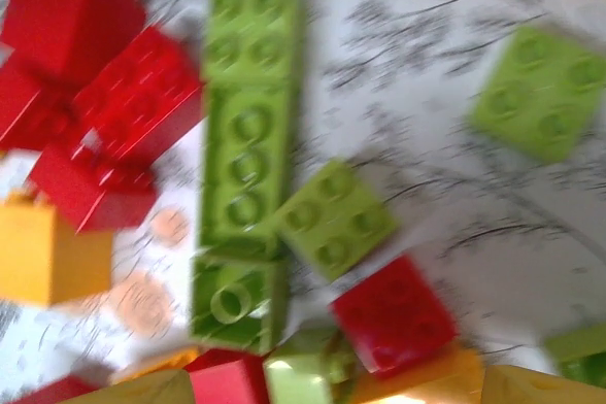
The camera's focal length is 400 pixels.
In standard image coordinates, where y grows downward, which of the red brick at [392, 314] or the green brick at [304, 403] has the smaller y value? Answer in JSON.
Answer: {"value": "the red brick"}
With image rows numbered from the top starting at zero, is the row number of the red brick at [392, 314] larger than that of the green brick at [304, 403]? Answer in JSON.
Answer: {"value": "no"}
